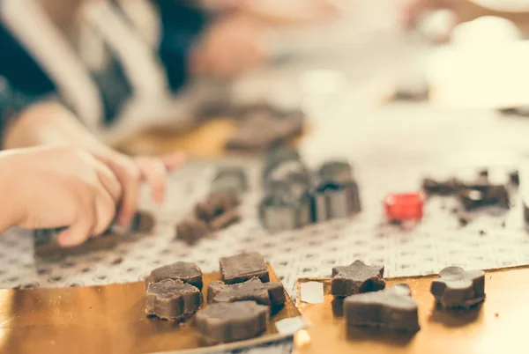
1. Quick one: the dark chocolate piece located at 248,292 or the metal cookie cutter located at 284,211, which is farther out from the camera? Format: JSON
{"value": "metal cookie cutter"}
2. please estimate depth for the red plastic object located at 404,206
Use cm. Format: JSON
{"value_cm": 67.9}
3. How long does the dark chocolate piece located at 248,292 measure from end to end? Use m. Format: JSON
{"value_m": 0.044}
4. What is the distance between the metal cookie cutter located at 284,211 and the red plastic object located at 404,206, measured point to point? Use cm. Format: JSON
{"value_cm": 8.6}
